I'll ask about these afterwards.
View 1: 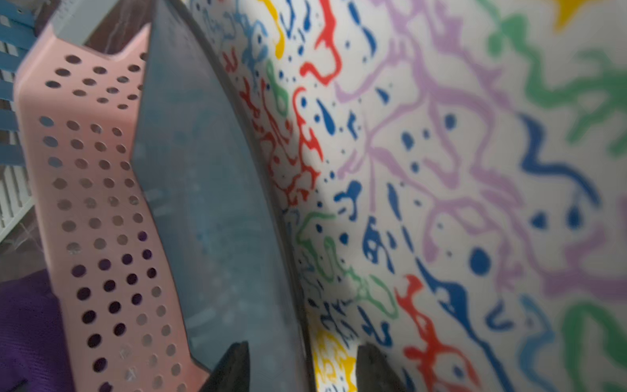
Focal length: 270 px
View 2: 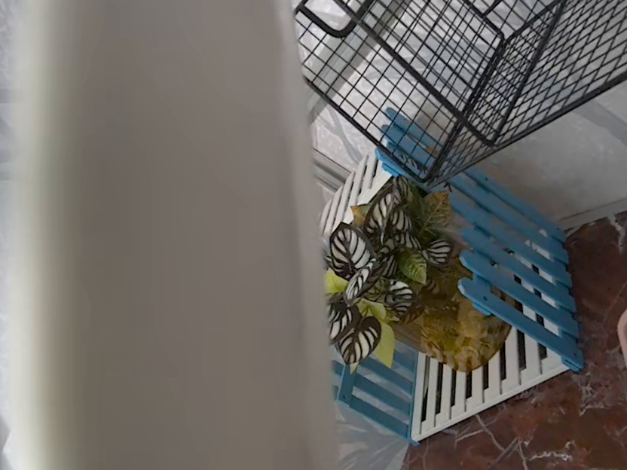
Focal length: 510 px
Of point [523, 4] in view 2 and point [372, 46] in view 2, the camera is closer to point [523, 4] in view 2.
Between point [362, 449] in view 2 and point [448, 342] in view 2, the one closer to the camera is point [448, 342] in view 2.
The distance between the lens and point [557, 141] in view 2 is 0.626 m.
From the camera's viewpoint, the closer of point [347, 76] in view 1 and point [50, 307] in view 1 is point [347, 76] in view 1.
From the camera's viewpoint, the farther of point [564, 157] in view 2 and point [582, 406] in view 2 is point [564, 157] in view 2.
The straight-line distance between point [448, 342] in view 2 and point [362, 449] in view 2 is 0.254 m.
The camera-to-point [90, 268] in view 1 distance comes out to 0.181 m.
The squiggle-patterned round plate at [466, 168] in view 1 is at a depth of 0.059 m.
